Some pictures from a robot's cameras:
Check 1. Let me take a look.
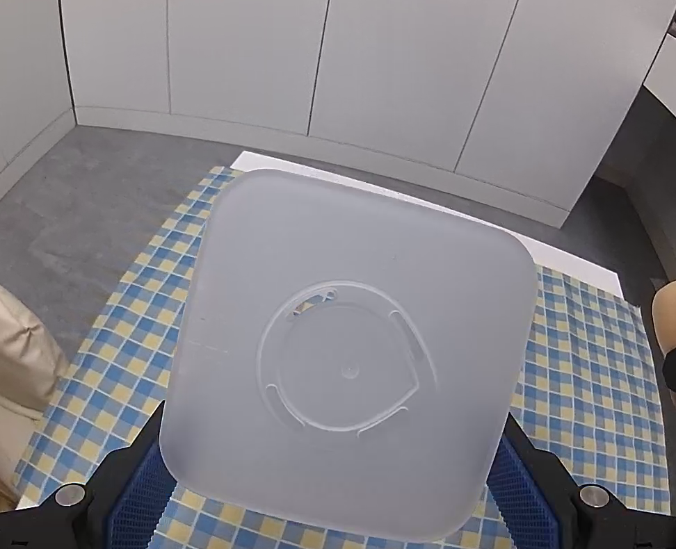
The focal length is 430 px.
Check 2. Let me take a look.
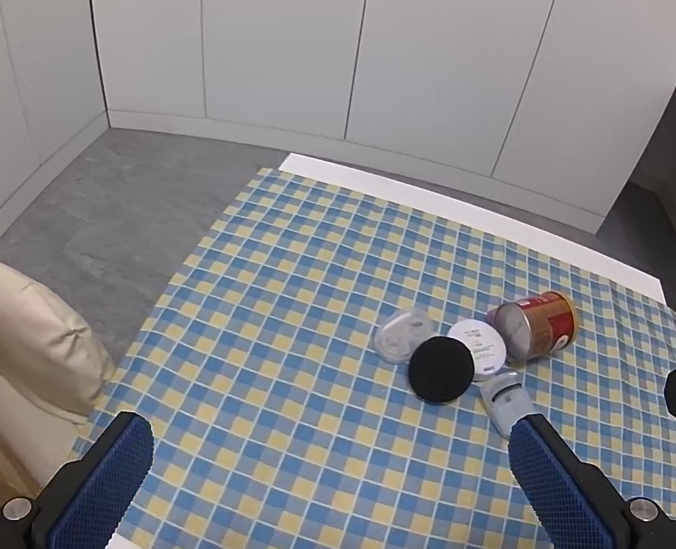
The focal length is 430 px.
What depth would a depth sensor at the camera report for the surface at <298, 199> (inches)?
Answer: The camera is 18.4 inches from the surface at <298, 199>.
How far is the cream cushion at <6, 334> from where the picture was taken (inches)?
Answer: The camera is 10.2 inches from the cream cushion at <6, 334>.
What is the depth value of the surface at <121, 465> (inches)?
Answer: Close to 3.3 inches.
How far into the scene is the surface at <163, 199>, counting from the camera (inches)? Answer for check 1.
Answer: 43.1 inches, roughly.
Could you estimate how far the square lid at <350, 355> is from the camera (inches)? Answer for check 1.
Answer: It's about 3.5 inches away.
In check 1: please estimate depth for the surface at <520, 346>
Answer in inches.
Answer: 3.6 inches from the camera.
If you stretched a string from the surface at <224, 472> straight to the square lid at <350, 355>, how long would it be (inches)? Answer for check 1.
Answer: That's roughly 1.6 inches.
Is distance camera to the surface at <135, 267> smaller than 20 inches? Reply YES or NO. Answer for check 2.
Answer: NO
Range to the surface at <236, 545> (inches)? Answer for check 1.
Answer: Approximately 9.3 inches.
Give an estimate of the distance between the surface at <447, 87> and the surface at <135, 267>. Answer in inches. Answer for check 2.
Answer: Roughly 36.8 inches in a straight line.
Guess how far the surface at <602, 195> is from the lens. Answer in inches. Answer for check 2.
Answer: 45.7 inches.
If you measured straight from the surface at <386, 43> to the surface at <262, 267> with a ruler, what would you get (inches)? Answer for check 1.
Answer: I get 43.6 inches.
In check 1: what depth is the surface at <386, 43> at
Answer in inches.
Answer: The camera is 39.5 inches from the surface at <386, 43>.
